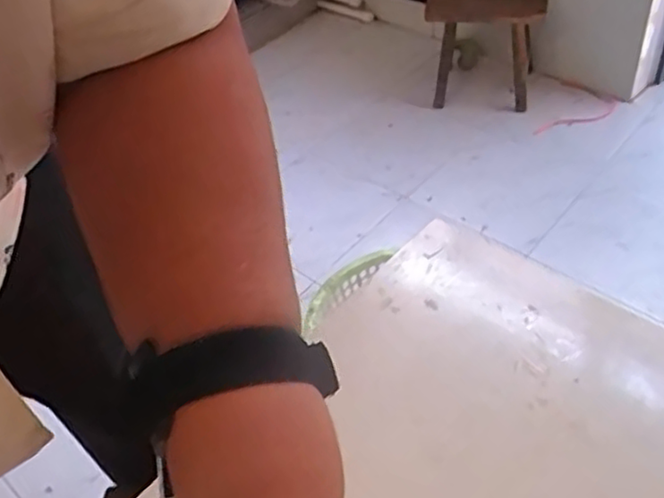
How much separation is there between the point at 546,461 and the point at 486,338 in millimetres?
114

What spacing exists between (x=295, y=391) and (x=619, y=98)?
1.449 meters

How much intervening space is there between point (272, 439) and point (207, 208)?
0.283ft

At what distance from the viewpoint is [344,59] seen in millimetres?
1844

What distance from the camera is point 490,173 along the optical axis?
141.1 centimetres

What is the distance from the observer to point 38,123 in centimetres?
28.3

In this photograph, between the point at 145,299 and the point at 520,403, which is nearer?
the point at 145,299

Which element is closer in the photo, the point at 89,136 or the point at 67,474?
the point at 89,136

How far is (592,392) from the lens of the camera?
524 mm

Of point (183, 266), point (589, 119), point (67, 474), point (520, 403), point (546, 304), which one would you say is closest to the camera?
point (183, 266)

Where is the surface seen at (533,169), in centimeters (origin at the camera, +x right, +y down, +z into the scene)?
(43.8, -17.3, 144.0)

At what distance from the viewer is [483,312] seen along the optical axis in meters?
0.588

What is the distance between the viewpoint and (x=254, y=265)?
25.4 centimetres

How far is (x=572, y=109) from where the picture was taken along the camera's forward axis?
148.7cm

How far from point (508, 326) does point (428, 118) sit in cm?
107.4

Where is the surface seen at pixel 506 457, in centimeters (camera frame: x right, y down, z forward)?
(12.9, 15.4, 50.1)

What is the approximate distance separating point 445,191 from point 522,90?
32.8 centimetres

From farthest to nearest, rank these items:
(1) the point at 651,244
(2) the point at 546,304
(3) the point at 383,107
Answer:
(3) the point at 383,107, (1) the point at 651,244, (2) the point at 546,304

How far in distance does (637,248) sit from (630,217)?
81mm

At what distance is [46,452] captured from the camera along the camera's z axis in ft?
3.663

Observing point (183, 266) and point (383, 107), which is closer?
point (183, 266)

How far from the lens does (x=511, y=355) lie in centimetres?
55.6

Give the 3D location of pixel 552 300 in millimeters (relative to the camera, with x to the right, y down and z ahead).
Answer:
(194, 46, 588)
